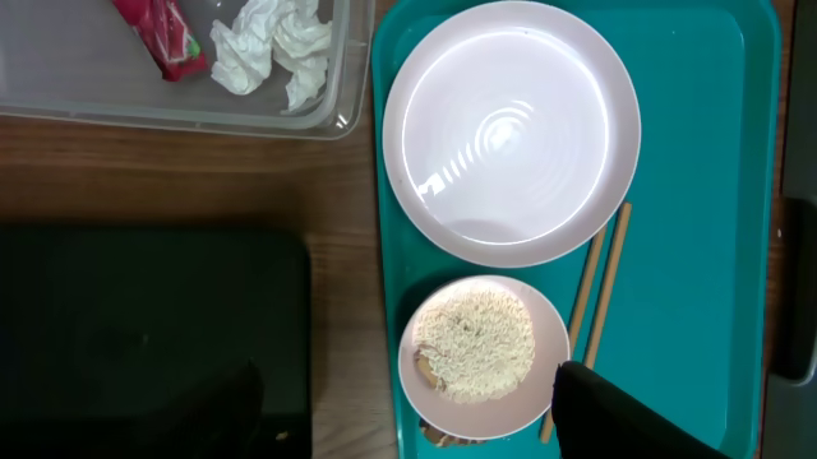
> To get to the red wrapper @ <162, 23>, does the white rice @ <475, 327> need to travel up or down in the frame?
up
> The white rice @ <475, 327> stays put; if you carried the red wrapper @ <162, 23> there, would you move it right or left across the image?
right
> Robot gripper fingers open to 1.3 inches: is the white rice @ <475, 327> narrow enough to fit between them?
no
